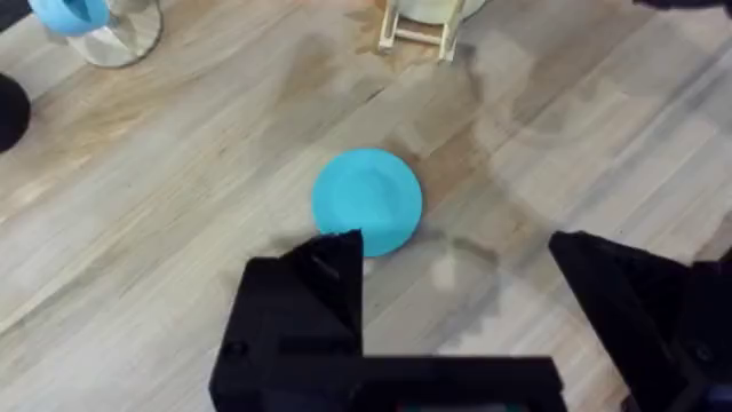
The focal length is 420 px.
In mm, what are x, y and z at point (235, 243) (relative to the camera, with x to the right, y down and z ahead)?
(-131, 34, 429)

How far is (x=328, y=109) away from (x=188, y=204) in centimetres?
18.0

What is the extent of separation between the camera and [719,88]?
18.85 inches

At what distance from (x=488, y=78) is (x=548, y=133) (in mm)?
90

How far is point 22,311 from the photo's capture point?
0.410m

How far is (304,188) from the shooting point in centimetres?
44.1

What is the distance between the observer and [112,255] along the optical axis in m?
0.422

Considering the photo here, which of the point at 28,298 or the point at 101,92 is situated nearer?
the point at 28,298

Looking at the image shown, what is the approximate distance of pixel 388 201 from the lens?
0.437 m

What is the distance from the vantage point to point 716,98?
1.563 ft

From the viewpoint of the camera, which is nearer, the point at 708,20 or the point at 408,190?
the point at 408,190

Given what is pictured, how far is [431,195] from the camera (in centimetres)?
44.5

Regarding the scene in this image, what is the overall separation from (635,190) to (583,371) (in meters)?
0.201

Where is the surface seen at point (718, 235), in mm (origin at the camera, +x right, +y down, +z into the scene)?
(385, 27, 450)

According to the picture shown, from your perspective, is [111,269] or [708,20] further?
[708,20]

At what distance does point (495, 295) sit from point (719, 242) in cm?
25.4

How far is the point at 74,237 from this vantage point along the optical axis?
42.4cm
